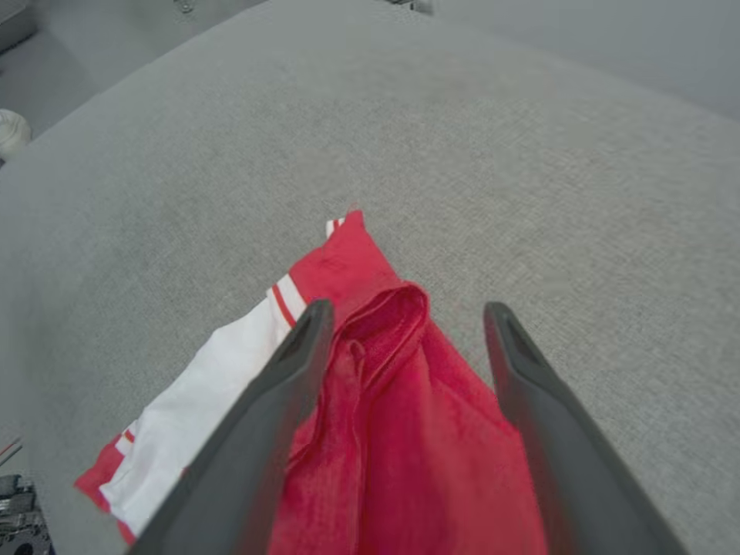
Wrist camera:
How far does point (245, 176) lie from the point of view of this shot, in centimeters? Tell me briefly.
The range from the camera to point (245, 176) is 29.1cm.

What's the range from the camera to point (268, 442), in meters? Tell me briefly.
Point (268, 442) appears at a camera distance of 0.069m.

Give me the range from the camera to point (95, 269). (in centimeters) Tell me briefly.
From the viewpoint of this photo, point (95, 269) is 29.2cm away.

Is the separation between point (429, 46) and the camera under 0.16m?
no

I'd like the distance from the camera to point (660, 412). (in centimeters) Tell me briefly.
From where the picture was taken, point (660, 412) is about 15.1cm away.

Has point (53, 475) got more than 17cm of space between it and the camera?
yes

